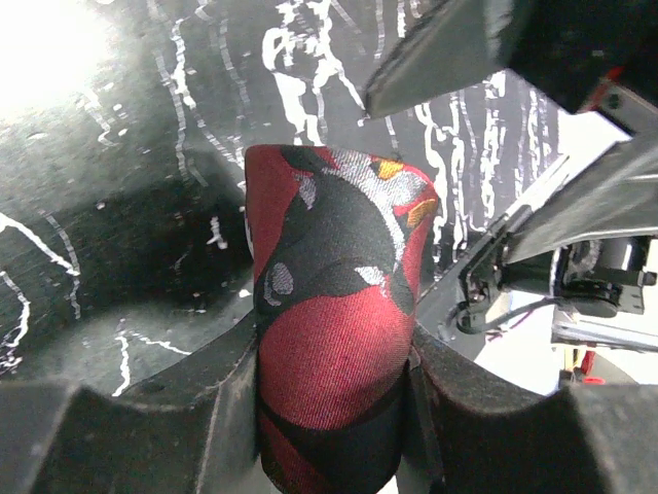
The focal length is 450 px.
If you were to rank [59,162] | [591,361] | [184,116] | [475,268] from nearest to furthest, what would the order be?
1. [59,162]
2. [184,116]
3. [475,268]
4. [591,361]

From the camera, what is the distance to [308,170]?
0.280 feet

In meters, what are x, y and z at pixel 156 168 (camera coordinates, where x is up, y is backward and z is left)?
(0.032, -0.184, 0.071)

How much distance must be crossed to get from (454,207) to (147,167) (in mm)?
292

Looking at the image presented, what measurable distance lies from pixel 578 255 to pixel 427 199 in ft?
1.332

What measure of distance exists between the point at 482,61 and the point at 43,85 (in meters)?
0.160

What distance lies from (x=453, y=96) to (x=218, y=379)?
1.181ft

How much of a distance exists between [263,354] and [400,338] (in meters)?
0.030

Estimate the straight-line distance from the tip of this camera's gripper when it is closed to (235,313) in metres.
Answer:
0.090

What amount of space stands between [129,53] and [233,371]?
0.143 m

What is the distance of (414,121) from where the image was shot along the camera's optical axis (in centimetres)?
33.6

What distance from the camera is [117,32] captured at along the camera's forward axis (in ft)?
0.546

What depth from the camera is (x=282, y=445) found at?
89 mm

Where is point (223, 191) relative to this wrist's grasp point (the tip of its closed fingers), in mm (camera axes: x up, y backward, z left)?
(45, -61, 51)

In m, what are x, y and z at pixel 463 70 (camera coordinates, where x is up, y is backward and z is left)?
(0.069, -0.172, -0.052)

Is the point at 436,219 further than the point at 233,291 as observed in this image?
Yes

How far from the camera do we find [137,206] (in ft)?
0.589

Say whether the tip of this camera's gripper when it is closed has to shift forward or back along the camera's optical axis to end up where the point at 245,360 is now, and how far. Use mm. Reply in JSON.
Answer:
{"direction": "back", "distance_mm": 60}

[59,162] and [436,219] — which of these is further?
[436,219]

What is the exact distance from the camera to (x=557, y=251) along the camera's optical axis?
448 mm

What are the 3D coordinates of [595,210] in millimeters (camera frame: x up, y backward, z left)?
(10, -122, -75)

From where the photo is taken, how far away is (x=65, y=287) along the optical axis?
0.533 feet

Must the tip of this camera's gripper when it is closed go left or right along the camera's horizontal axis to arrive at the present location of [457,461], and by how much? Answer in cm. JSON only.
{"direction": "right", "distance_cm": 1.6}

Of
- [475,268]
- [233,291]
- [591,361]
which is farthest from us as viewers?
[591,361]

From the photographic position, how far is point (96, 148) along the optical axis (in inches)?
6.51

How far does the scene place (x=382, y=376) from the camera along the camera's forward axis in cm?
8.8

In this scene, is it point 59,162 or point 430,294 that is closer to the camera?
point 59,162
